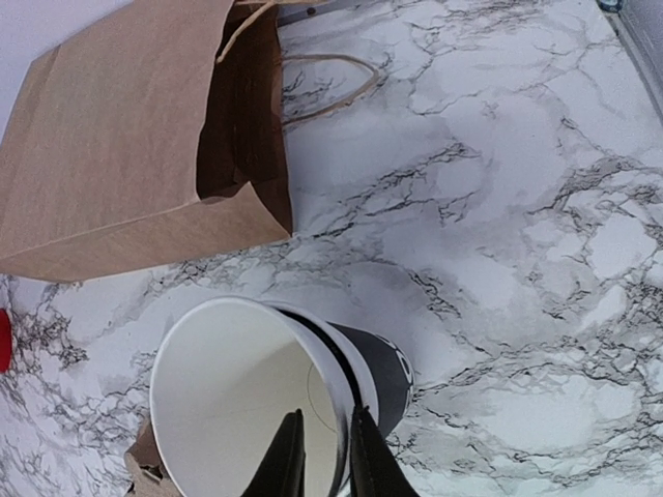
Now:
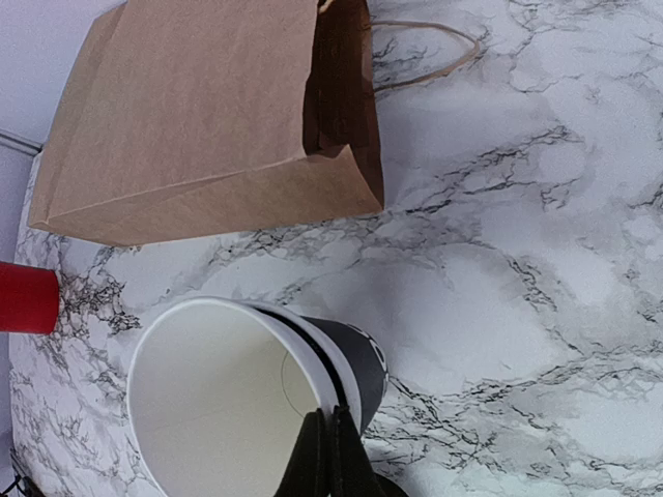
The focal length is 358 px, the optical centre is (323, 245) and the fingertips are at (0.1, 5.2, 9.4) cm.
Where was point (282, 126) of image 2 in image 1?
[181, 174]
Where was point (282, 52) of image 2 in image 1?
[184, 103]
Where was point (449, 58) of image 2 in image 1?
[351, 87]
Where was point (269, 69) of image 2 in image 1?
[173, 120]
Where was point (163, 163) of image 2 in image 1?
[89, 208]
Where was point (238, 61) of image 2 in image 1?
[149, 112]
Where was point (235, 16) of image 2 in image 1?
[149, 66]
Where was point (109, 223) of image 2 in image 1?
[51, 262]
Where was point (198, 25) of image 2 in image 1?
[117, 75]
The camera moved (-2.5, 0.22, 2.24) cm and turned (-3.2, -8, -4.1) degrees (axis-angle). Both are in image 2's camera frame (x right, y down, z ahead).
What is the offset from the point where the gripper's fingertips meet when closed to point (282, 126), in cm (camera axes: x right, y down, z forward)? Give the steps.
Match in image 1: (181, 174)
Lens distortion: too large to triangulate
Depth by eye ≈ 14.4 cm
Right of the camera ≈ -1.7 cm
Down from the camera ≈ -5.0 cm
From the fingertips = (right, down, depth) - fingertips = (-1.7, -5.0, 14.4) - (0.1, 5.2, 9.4) = (-1.8, -10.2, 5.0) cm
Is that point where the fingertips would close? no
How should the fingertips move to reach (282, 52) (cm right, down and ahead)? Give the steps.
Match in image 1: (184, 103)
Lens distortion: too large to triangulate
Depth by eye ≈ 15.5 cm
Right of the camera ≈ -2.0 cm
Down from the camera ≈ -9.3 cm
From the fingertips = (right, down, depth) - fingertips = (-2.0, -9.3, 15.5) - (0.1, 5.2, 9.4) = (-2.1, -14.5, 6.1) cm
Is that point where the fingertips would close? no
